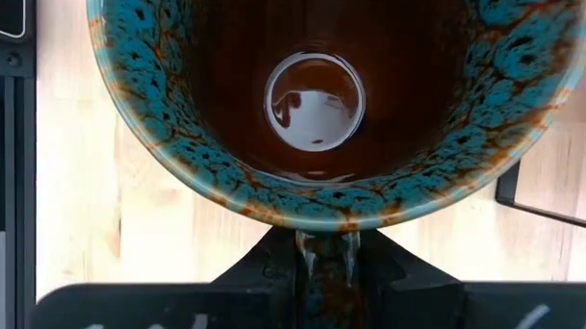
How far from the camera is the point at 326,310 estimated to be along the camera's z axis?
7.8 cm

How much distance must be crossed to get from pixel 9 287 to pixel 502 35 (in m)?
0.276

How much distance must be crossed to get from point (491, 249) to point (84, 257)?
246 mm

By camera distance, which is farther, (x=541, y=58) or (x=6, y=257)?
(x=6, y=257)

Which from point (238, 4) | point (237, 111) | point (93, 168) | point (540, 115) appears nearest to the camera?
point (540, 115)

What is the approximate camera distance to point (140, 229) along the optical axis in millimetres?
187

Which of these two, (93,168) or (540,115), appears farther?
(93,168)

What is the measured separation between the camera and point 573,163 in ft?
0.600

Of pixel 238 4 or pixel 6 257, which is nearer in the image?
pixel 238 4

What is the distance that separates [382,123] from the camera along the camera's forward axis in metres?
0.143

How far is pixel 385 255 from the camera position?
0.069 metres

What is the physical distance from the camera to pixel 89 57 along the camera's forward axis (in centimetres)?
18.3

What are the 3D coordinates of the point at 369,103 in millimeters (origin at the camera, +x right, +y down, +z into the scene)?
(38, -30, 155)

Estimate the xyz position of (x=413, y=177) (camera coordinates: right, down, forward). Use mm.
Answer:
(29, 3, 76)

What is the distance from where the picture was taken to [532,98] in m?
0.068

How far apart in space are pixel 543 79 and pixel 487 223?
144mm

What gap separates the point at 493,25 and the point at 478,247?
0.146 m

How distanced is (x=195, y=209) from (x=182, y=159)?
128 millimetres

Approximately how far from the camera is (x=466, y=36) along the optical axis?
0.095 metres

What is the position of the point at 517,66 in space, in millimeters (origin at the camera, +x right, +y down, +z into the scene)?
(54, -24, 76)

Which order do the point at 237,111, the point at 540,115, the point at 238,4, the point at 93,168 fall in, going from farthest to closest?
1. the point at 93,168
2. the point at 237,111
3. the point at 238,4
4. the point at 540,115

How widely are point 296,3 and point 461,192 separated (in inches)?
4.33

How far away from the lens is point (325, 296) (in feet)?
0.256
